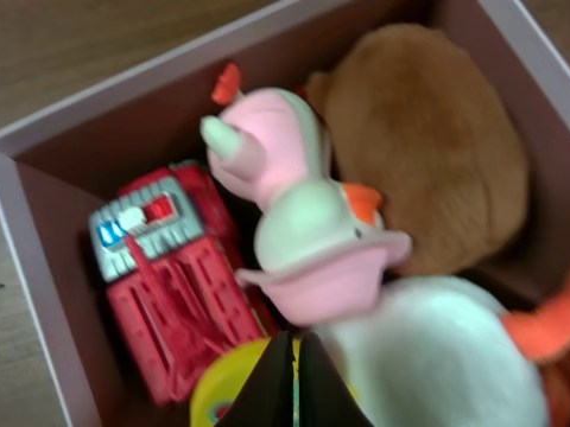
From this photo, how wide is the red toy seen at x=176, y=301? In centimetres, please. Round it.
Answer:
approx. 5 cm
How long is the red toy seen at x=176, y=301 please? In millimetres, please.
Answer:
approx. 78 mm
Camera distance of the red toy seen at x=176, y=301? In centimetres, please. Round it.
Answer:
approx. 14 cm
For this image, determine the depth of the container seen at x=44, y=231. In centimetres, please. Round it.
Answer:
approx. 14 cm
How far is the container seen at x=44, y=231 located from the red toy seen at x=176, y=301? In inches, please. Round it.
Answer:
approx. 2 in
